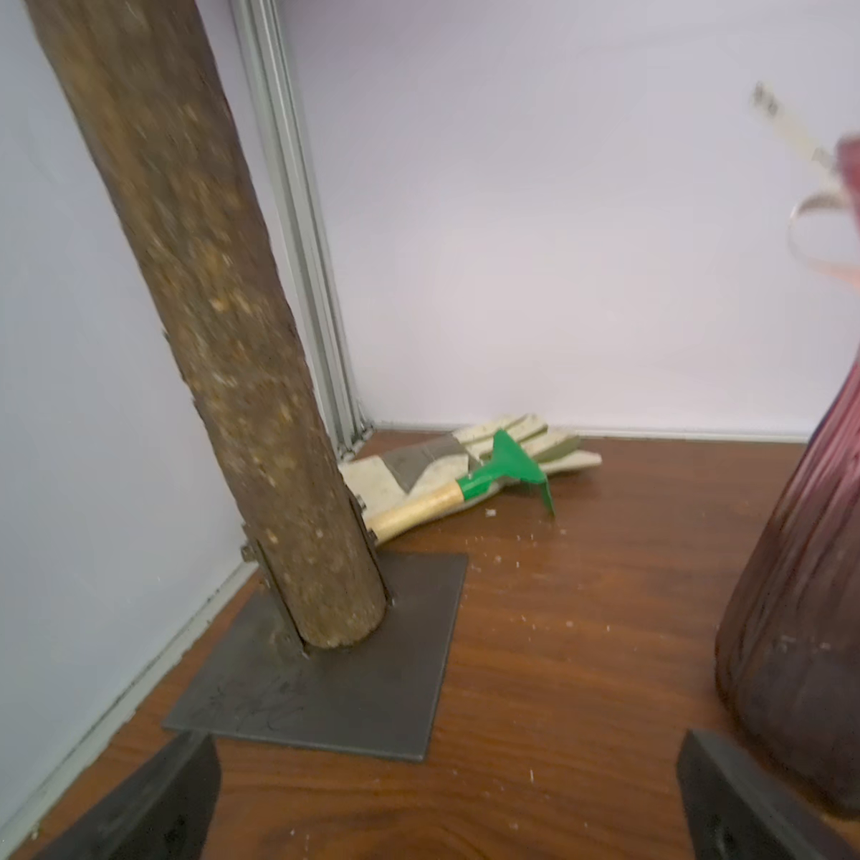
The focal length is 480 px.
- Figure out the distance from the fingertips to the wooden handle at pixel <443, 499>. [meters] Number only.
= 0.275
